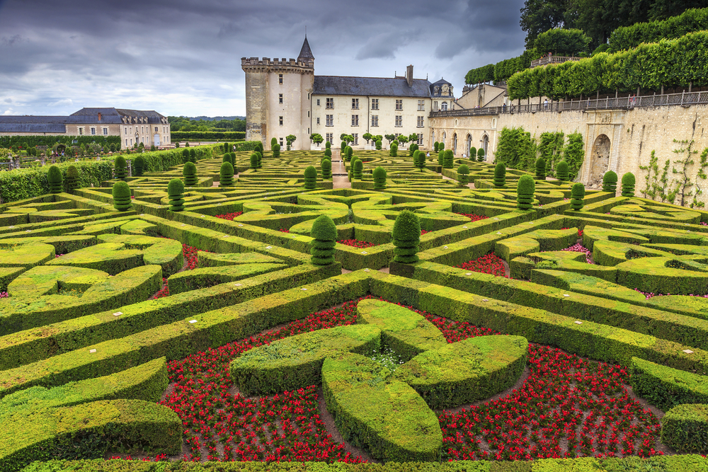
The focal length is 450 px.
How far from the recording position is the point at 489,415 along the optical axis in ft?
22.7

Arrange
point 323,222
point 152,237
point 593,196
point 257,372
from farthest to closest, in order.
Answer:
point 593,196
point 152,237
point 323,222
point 257,372

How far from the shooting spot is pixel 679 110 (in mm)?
25516

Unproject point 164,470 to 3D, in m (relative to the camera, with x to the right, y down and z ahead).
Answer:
(-2.18, 2.71, 5.21)

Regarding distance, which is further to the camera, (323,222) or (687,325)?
(323,222)

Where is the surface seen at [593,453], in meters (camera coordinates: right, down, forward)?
(3.25, 2.95, 6.14)

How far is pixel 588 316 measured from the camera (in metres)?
9.47

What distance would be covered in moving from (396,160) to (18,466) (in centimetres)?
4001

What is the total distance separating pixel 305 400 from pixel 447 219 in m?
11.1

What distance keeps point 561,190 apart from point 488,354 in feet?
64.7

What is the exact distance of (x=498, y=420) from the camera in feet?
22.4

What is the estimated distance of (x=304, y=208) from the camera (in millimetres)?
19328

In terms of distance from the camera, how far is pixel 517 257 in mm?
13000

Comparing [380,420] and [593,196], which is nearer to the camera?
[380,420]

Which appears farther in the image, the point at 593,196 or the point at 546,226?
the point at 593,196

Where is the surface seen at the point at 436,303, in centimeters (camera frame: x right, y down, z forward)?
(190, 155, 1042)

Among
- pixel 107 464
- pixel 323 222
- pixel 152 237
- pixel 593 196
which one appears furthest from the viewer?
pixel 593 196

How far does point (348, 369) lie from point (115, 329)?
460 centimetres

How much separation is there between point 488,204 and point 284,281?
12.2 meters

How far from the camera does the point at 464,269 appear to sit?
1192 cm

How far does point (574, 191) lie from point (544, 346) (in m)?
12.5

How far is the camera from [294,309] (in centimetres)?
998

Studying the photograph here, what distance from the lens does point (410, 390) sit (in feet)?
22.4
